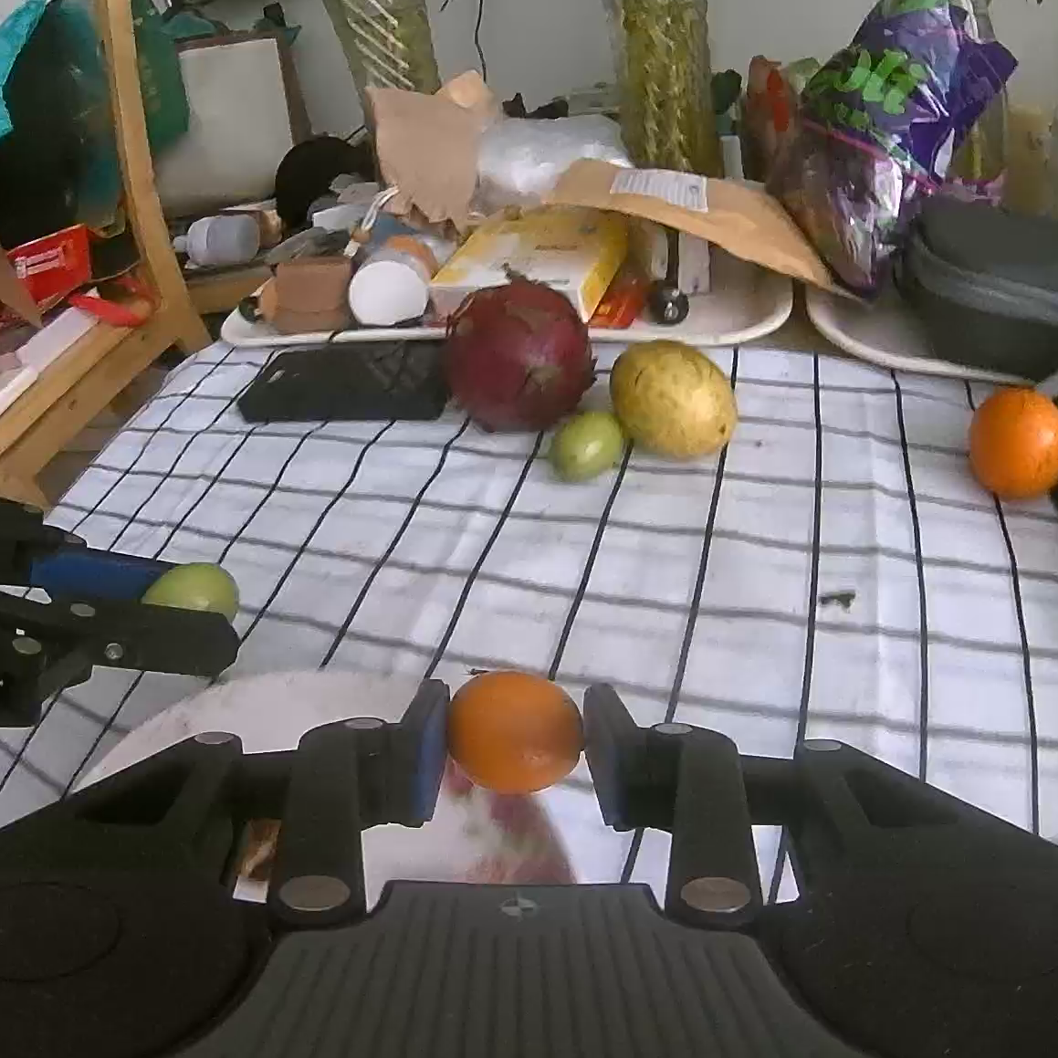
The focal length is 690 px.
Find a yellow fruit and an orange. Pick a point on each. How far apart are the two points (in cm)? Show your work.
Yellow fruit: at (675, 406), depth ≈ 28.9 cm
Orange: at (513, 724), depth ≈ 12.6 cm
Difference in the image plane ≈ 11.4 cm
Depth difference = 28.9 - 12.6 = 16.3 cm
Straight-line distance = sqrt(difference in the image plane^2 + depth difference^2) = sqrt(11.4^2 + 16.3^2) = 19.9 cm
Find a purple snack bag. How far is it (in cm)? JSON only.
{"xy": [888, 109], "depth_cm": 30.0}
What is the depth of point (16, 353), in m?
0.648
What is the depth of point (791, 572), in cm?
26.1
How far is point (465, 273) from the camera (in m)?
0.434
